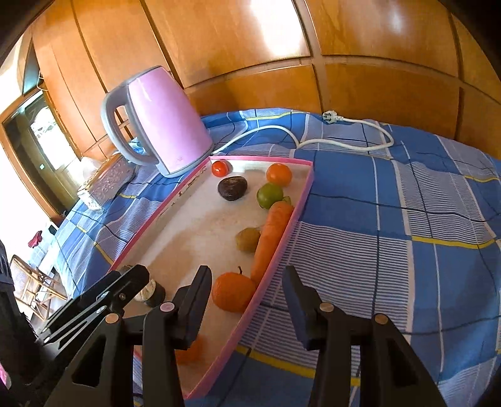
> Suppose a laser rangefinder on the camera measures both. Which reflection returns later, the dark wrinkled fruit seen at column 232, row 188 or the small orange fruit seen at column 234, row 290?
the dark wrinkled fruit
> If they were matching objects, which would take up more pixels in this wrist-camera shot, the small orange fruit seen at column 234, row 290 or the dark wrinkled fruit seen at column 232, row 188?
the small orange fruit
